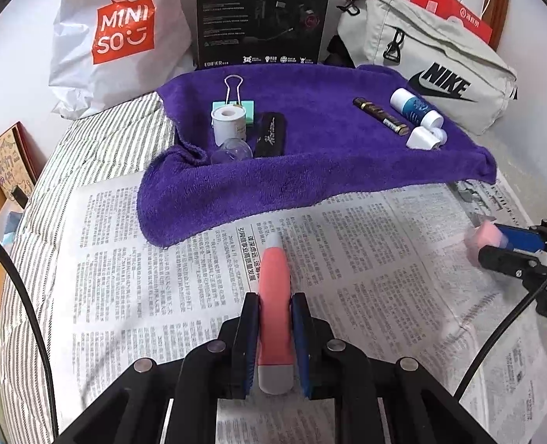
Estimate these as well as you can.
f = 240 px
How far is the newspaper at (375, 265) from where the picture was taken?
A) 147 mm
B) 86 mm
A
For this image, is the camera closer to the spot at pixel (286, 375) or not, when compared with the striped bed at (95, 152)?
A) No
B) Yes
B
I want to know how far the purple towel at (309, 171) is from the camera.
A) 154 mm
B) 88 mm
A
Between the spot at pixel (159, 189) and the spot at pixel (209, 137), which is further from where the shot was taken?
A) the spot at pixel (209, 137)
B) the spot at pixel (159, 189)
A
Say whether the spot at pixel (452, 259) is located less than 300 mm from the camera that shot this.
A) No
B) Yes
B
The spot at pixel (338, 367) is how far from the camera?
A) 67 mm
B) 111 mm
A
